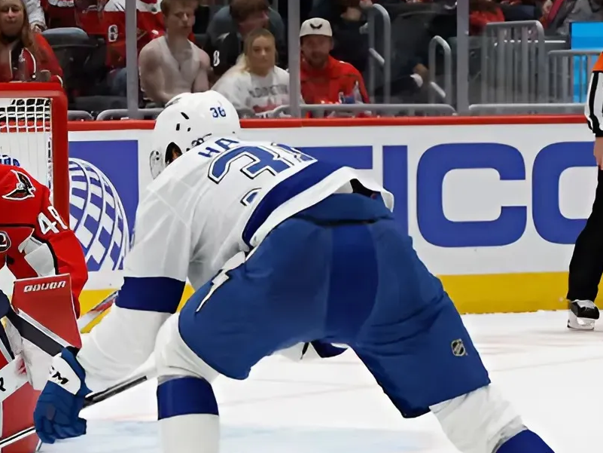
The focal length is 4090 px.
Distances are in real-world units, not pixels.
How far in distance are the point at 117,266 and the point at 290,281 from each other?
8939 mm

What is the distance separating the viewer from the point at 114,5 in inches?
655

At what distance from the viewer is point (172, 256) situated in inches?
292

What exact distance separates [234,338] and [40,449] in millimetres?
3760

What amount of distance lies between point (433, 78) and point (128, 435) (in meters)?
6.32

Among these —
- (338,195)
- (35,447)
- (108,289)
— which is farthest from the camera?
(108,289)

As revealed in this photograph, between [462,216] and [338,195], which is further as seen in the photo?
[462,216]

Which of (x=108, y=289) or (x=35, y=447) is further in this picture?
(x=108, y=289)

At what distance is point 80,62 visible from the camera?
16.5 m

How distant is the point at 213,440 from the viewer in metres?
7.35

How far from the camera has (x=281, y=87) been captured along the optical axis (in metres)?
17.1

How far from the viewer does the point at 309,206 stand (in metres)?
7.15

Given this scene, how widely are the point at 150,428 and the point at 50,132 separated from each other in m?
0.99

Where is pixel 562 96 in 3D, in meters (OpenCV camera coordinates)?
(1.14, -0.57, 17.87)

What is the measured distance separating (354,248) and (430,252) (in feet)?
33.6

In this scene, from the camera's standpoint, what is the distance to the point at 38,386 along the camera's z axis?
1026 centimetres

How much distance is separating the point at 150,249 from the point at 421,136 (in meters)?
9.91

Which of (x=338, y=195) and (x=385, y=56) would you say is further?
(x=385, y=56)

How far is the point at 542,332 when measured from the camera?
16.4 m

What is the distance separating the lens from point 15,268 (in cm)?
1066

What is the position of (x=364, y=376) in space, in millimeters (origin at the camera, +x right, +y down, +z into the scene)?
(215, 509, 13889)

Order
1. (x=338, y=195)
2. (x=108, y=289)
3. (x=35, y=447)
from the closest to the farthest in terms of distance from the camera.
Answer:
(x=338, y=195) → (x=35, y=447) → (x=108, y=289)

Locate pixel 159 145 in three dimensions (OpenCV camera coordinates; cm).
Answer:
(-27, -16, 783)
